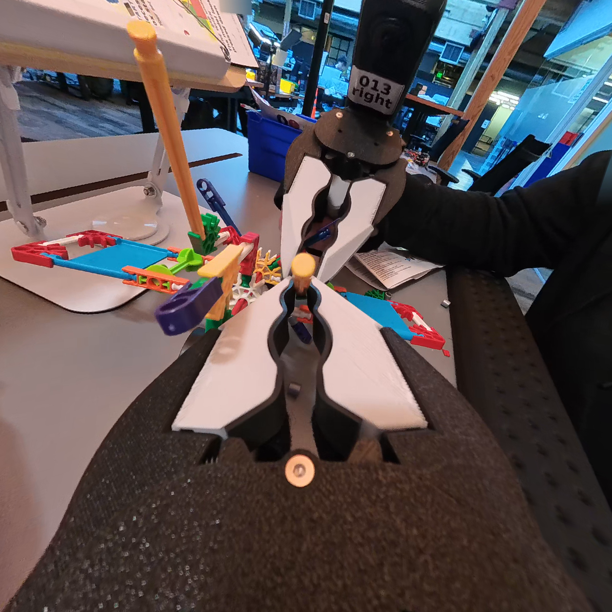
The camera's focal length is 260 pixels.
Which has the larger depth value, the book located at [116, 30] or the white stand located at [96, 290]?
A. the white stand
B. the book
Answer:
A
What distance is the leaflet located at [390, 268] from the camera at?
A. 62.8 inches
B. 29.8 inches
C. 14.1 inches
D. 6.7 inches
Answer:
C
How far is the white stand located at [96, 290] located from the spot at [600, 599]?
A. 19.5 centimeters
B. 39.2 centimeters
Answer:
B
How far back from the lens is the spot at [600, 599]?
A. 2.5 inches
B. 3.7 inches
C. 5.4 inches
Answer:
C
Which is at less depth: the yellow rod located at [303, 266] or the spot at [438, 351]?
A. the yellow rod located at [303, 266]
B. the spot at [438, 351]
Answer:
A
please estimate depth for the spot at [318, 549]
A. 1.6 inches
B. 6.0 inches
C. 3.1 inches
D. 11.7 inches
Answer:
A
